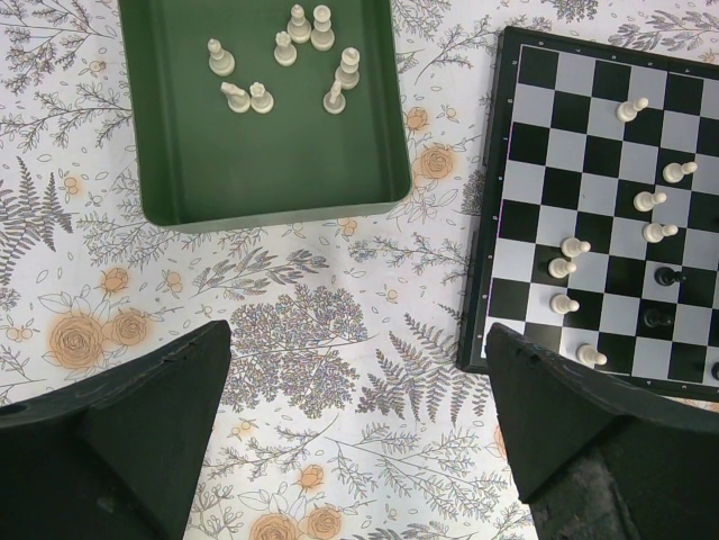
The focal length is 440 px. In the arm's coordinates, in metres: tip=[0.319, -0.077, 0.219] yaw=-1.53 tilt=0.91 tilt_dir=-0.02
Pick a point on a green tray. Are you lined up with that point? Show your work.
Green tray: pixel (260, 158)
Where the gripper would land if lowered vertically: (337, 308)
Error right in the picture ≈ -0.064 m
Error up in the picture ≈ 0.120 m
Picture right, in the arm's axes = (cos(yaw), sin(yaw)) = (cos(-1.53), sin(-1.53)) = (0.041, -0.999)
Picture up, in the arm's axes = (-sin(yaw), cos(yaw)) = (0.999, 0.041)
Move = error right × picture right + error up × picture up = -0.064 × (0.041, -0.999) + 0.120 × (0.999, 0.041) = (0.117, 0.069) m
Target = tip + move = (0.319, -0.077) + (0.117, 0.069) = (0.436, -0.008) m
Distance to move = √(0.117² + 0.069²) = 0.136 m
Lined up (within 0.02 m)? 0.136 ≥ 0.02, so no
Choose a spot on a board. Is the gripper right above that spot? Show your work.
Board: pixel (528, 147)
Where the gripper would land if lowered vertically: (337, 308)
Error right in the picture ≈ 0.151 m
Error up in the picture ≈ 0.131 m
Picture right, in the arm's axes = (cos(yaw), sin(yaw)) = (cos(-1.53), sin(-1.53)) = (0.041, -0.999)
Picture up, in the arm's axes = (-sin(yaw), cos(yaw)) = (0.999, 0.041)
Move = error right × picture right + error up × picture up = 0.151 × (0.041, -0.999) + 0.131 × (0.999, 0.041) = (0.137, -0.145) m
Target = tip + move = (0.319, -0.077) + (0.137, -0.145) = (0.456, -0.222) m
Distance to move = √(0.137² + (-0.145)²) = 0.199 m
Lined up (within 0.02 m)? 0.199 ≥ 0.02, so no
